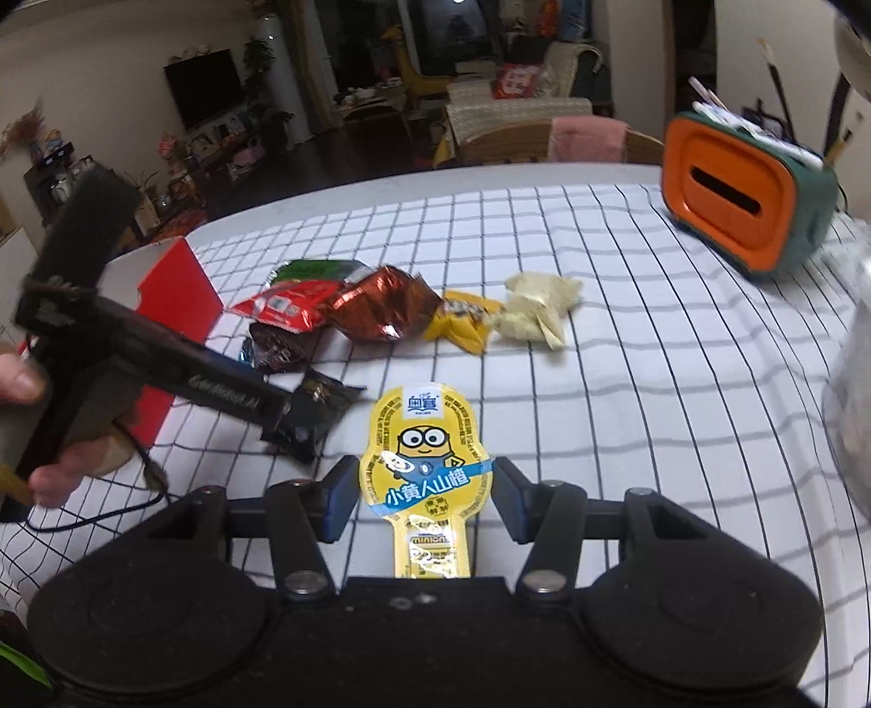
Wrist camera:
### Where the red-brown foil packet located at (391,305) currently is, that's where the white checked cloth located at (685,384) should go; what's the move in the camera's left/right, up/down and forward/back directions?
223 mm to the left / 61 mm up / 49 mm forward.

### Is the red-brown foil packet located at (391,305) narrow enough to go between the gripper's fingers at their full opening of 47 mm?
No.

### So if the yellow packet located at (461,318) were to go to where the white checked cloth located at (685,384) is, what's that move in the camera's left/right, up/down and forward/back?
168 mm to the right / 52 mm down / 57 mm back.

